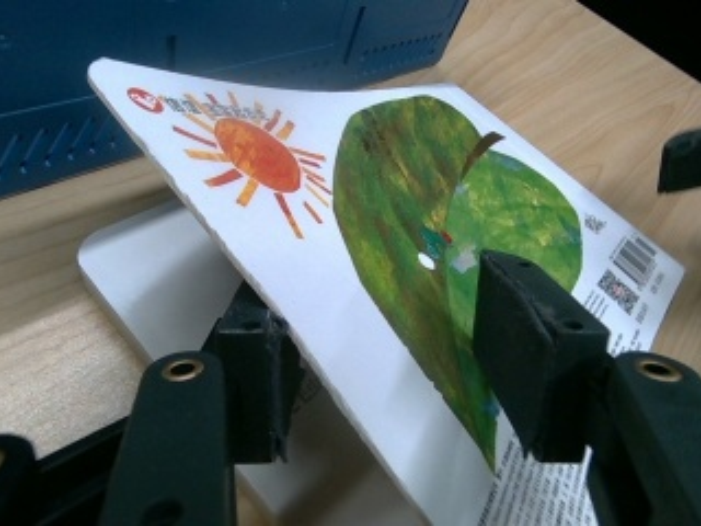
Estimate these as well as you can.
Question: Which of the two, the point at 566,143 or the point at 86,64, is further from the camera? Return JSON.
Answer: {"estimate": "point at 566,143"}

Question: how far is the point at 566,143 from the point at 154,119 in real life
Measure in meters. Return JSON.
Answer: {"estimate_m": 0.233}

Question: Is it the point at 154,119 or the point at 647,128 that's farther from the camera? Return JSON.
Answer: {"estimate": "point at 647,128"}

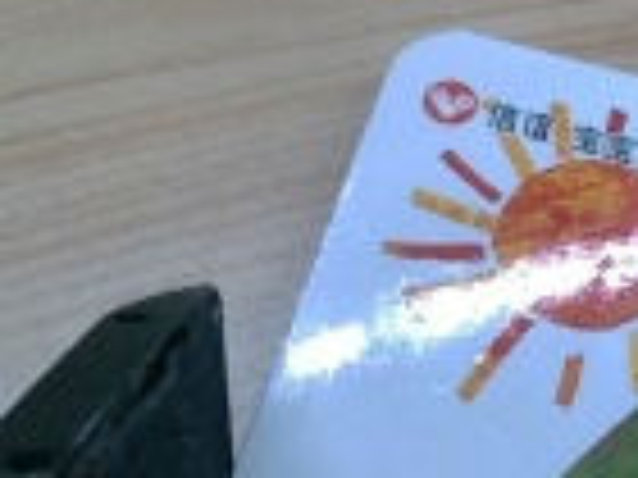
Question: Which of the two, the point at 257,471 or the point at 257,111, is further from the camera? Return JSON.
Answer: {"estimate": "point at 257,111"}

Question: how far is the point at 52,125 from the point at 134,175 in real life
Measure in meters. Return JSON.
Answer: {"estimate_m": 0.014}

